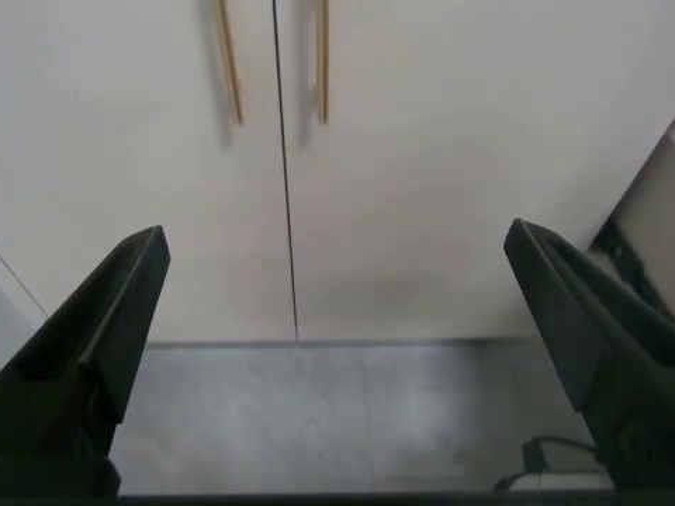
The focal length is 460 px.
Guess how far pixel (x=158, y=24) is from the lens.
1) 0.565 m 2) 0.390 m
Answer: 2
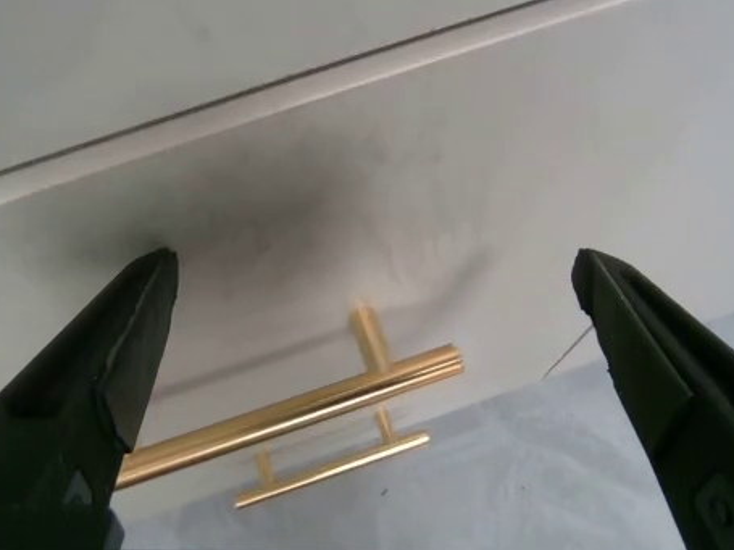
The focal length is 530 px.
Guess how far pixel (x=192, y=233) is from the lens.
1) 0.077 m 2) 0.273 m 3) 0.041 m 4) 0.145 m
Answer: 4
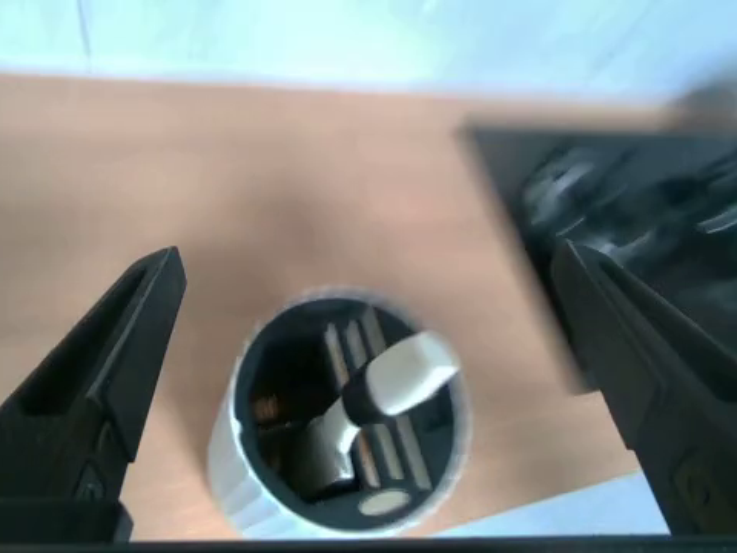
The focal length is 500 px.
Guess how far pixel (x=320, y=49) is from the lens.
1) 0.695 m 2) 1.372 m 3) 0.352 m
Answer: 1
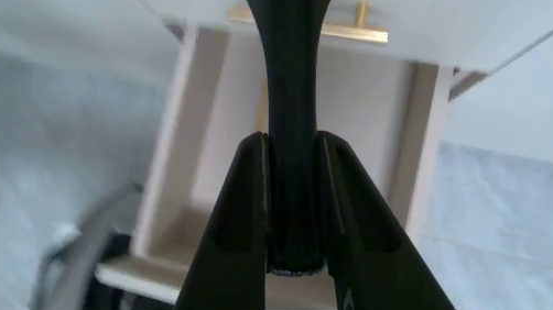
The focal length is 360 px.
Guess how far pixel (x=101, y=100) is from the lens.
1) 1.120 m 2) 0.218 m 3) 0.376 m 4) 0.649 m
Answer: 1
